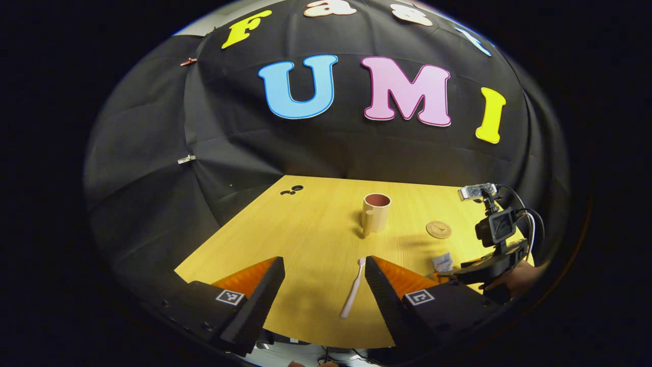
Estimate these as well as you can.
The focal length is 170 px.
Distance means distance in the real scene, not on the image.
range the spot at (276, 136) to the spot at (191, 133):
491 millimeters.
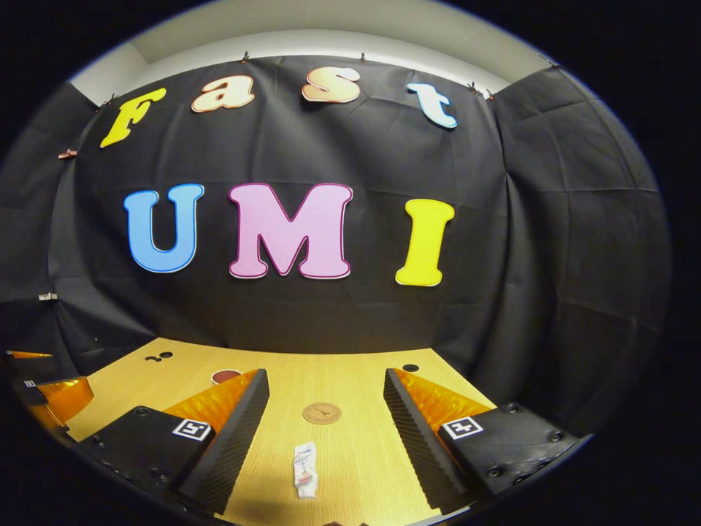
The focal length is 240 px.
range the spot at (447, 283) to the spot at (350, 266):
349 millimeters.
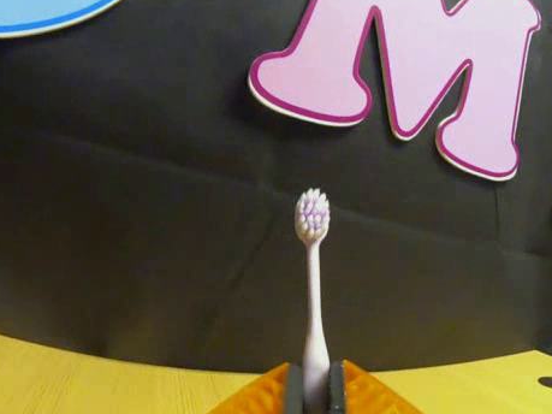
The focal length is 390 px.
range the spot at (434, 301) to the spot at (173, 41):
435 millimeters.
